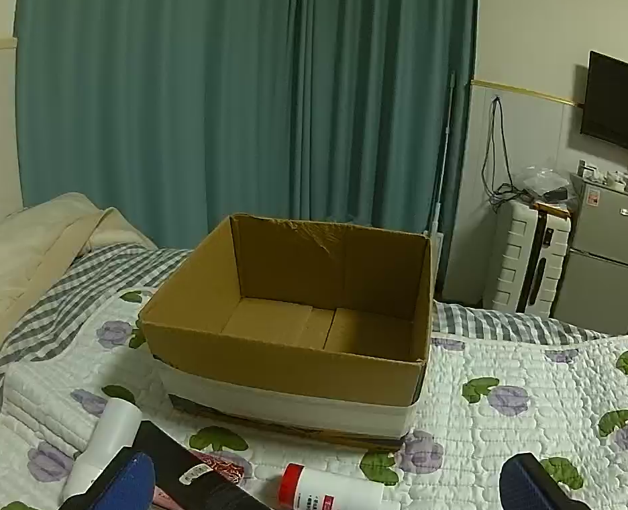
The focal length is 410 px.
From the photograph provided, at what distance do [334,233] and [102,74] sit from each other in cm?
87.8

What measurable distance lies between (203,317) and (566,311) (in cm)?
163.8

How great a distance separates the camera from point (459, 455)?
0.308 meters

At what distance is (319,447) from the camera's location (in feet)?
1.040

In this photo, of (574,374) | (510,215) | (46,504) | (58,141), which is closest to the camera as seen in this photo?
(46,504)

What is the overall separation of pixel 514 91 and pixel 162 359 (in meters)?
1.768

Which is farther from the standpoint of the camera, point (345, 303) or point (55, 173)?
point (55, 173)

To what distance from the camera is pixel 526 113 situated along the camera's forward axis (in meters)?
1.556

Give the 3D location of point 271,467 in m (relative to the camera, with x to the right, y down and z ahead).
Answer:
(-0.036, 0.168, 0.300)

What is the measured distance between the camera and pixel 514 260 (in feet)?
5.070

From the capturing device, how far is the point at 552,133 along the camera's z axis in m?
1.540

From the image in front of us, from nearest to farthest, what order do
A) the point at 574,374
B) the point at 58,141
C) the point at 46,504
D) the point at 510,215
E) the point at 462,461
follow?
the point at 46,504 < the point at 462,461 < the point at 574,374 < the point at 58,141 < the point at 510,215

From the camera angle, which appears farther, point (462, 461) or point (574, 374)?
point (574, 374)

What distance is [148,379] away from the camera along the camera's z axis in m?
0.375

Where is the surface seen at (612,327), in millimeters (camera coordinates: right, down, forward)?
(1302, 252, 1458)

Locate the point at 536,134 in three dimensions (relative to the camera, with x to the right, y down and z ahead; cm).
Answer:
(93.8, -56.3, 156.6)

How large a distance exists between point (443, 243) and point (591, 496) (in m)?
1.657

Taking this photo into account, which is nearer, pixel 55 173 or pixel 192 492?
pixel 192 492

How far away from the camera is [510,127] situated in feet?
5.245

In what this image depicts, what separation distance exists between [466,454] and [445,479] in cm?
3.3

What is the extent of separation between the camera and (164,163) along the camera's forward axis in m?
1.151

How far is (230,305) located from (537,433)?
34.4cm

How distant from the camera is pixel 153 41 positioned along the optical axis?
995 mm
